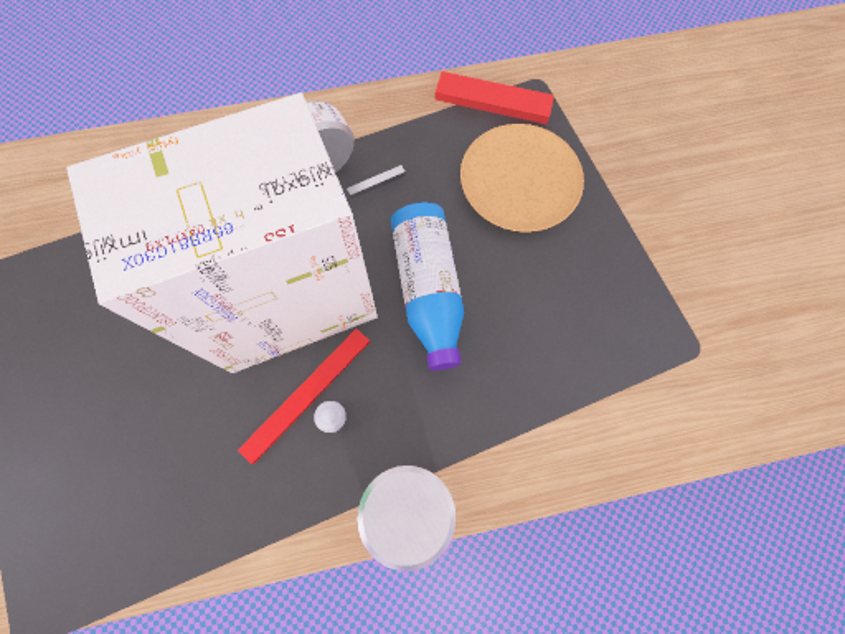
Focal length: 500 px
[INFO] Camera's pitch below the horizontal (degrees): 73 degrees
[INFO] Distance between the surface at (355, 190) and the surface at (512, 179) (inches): 7 inches
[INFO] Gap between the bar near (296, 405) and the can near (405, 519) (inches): 4 inches
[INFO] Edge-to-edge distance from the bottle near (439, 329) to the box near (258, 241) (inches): 1 inch
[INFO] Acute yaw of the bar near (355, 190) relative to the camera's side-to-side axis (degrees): 27 degrees
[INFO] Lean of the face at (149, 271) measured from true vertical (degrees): 90 degrees
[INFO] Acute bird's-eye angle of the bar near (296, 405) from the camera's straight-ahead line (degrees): 39 degrees
